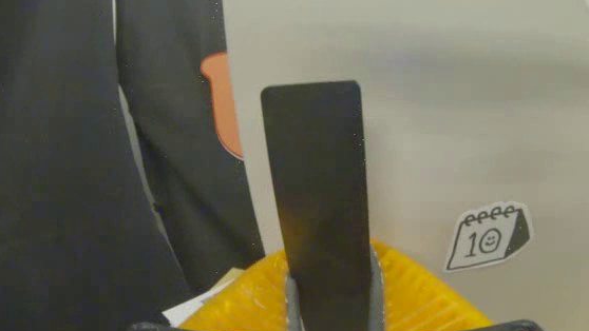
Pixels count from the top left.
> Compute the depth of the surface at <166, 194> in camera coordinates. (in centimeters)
106.9 cm
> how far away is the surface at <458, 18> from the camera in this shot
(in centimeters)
12.6 cm
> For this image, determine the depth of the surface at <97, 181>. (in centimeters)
97.5 cm
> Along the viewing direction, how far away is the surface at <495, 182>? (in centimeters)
14.2 cm
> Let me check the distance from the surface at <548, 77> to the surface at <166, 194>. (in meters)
1.096 m
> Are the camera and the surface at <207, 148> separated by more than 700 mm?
yes
